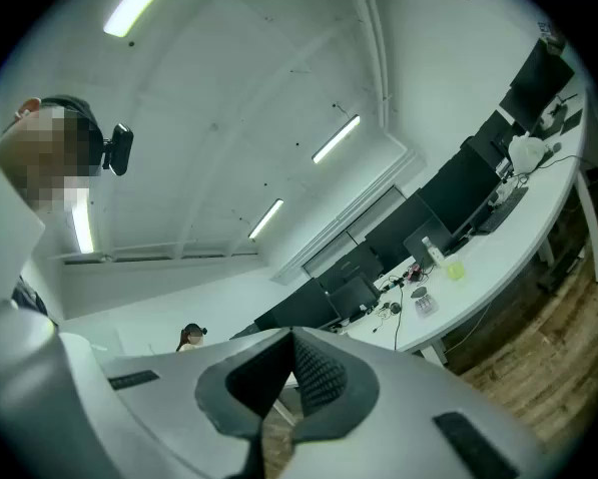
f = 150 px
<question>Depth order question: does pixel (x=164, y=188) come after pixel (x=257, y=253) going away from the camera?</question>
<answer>no</answer>
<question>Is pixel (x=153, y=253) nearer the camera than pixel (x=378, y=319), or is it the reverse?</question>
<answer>pixel (x=378, y=319)</answer>
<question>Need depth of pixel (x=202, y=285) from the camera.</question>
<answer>about 2.89 metres</answer>
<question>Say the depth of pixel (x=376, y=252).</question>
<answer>about 1.25 metres</answer>
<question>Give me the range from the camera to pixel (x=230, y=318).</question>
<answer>about 2.75 metres</answer>
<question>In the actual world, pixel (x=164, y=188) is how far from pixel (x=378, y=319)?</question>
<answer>about 3.10 metres</answer>
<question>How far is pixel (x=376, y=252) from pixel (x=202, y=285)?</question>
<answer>about 3.36 metres</answer>
